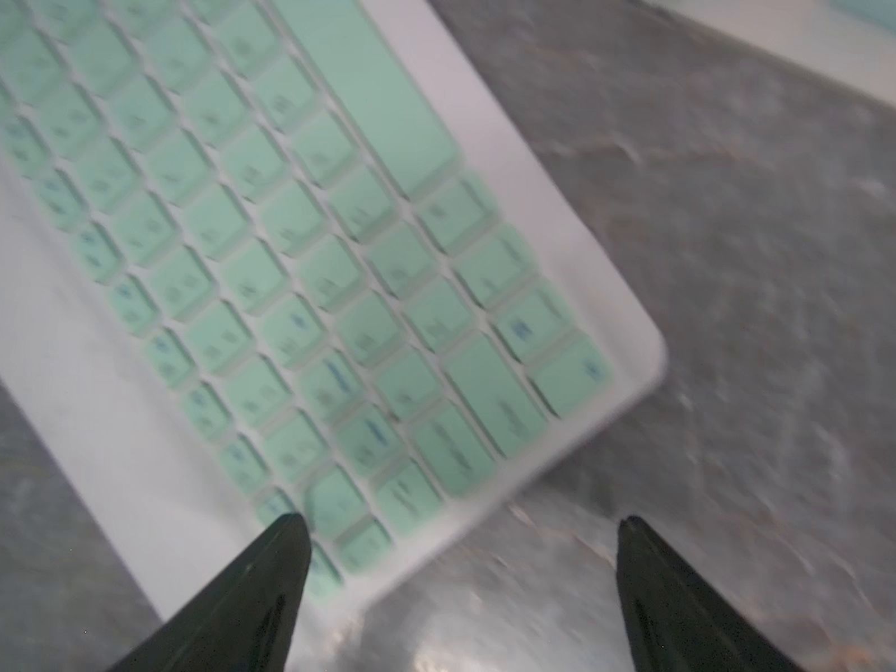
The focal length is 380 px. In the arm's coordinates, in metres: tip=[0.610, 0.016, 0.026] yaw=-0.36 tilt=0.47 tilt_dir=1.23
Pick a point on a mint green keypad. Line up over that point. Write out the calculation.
Mint green keypad: at (406, 498)
Going straight down, the gripper lands at: (458, 522)
Offset right in the image ≈ -0.014 m
Offset up in the image ≈ 0.006 m
Image right, in the arm's axes = (cos(yaw), sin(yaw)) = (cos(-0.36), sin(-0.36)) = (0.936, -0.352)
Image up, in the arm's axes = (-sin(yaw), cos(yaw)) = (0.352, 0.936)
Move = offset right × image right + offset up × image up = -0.014 × (0.936, -0.352) + 0.006 × (0.352, 0.936) = (-0.011, 0.011) m
New position = tip + move = (0.610, 0.016) + (-0.011, 0.011) = (0.599, 0.027) m
Distance to move = √((-0.011)² + 0.011²) = 0.016 m
Already lined up (within 0.02 m)? 0.016 < 0.02, so yes
